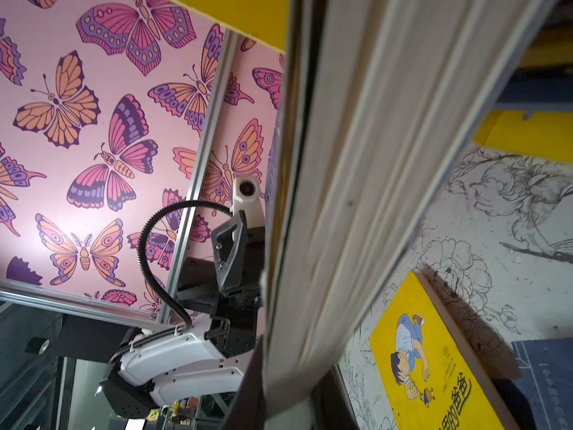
what is the distance from camera to the spot at 170,234 minus the distance to the spot at 435,386
0.439 m
Does the spot at 558,342 lie beyond 0.087 m of the camera?
Yes
Guess how far the spot at 71,324 is from the lens.
0.776 m
How do the spot at 186,330 and the spot at 124,60 compare, which is closer to the camera?
The spot at 186,330
camera to the spot at 8,183 distance pls
0.621 m
